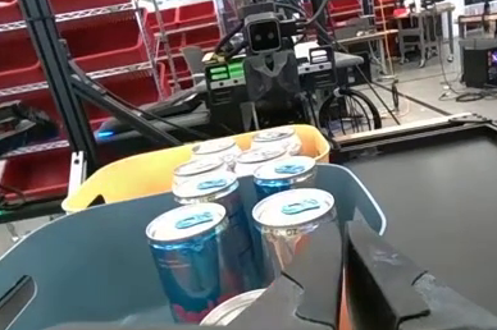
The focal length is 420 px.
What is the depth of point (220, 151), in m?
0.498
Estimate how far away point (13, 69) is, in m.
2.229
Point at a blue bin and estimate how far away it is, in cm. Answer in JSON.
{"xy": [77, 274], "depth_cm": 38.8}
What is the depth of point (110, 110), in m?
0.717
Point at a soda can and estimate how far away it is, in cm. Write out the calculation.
Location: (285, 174)
Edge pixels: (254, 183), (315, 168)
Size in the image = √((315 − 254)² + (183 − 168)²) = 63 px
Physical size ≈ 5.1 cm
Distance = focal length × physical size / size in the image = 420 × 5.1 / 63 = 34.0 cm
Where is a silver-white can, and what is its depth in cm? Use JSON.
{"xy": [222, 149], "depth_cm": 50.2}
